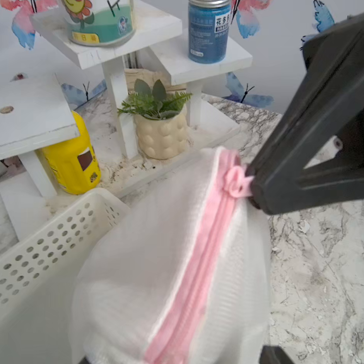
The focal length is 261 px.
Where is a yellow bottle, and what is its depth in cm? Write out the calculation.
Location: (72, 161)
Edge pixels: (50, 167), (91, 145)
Size in the image = √((91 − 50)² + (167 − 145)²) = 47 px
True size ≈ 7.0 cm
Distance = focal length × true size ÷ size in the image = 261 × 7.0 ÷ 47 = 38.9 cm
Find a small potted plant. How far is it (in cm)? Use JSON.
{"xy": [159, 130], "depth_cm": 45.6}
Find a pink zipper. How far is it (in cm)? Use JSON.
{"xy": [196, 270], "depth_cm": 8.6}
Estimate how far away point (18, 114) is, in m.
0.34
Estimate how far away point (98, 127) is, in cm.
59.2
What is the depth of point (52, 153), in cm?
37.8
